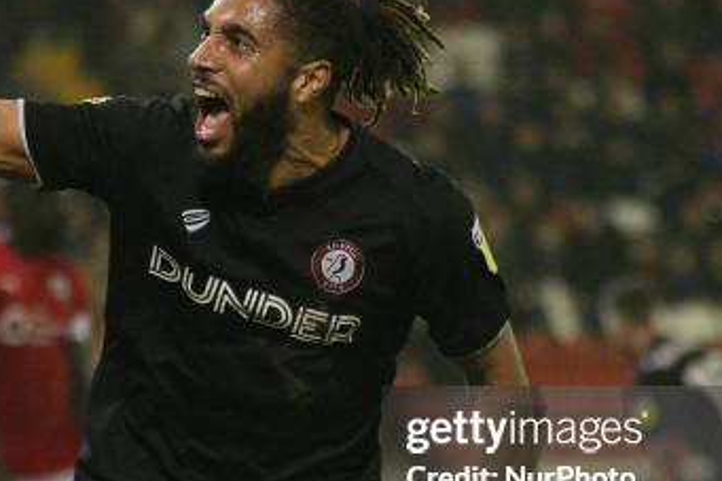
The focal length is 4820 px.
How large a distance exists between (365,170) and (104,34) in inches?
1392

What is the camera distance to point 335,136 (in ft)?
34.2

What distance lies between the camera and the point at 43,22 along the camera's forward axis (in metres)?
45.3

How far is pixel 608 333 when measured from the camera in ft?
135

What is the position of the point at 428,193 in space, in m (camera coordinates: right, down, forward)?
(0.14, -0.10, 10.33)

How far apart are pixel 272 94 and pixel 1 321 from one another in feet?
28.3

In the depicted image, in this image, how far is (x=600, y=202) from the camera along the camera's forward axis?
4437 cm

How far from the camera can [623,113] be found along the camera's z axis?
154 ft

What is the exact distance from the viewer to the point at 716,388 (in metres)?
23.0

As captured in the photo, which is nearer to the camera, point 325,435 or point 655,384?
point 325,435

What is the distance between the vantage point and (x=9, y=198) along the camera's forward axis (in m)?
18.5

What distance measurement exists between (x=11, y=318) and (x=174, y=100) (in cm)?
820

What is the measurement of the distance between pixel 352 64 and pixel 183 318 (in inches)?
27.3

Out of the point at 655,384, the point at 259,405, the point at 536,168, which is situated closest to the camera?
the point at 259,405

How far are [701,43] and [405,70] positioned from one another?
3993 centimetres

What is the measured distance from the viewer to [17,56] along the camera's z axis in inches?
1767

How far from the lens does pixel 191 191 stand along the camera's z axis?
1016 centimetres

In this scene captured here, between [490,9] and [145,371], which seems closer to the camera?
[145,371]

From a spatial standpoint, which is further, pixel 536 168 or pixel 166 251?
pixel 536 168

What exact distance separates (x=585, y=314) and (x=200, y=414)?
3135 cm

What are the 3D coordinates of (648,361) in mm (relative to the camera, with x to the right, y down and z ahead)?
(1346, 564, 22557)

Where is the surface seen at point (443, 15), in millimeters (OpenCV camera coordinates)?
(826, -2246, 48311)

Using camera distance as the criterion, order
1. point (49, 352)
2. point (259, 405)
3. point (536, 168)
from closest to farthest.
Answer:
point (259, 405) < point (49, 352) < point (536, 168)
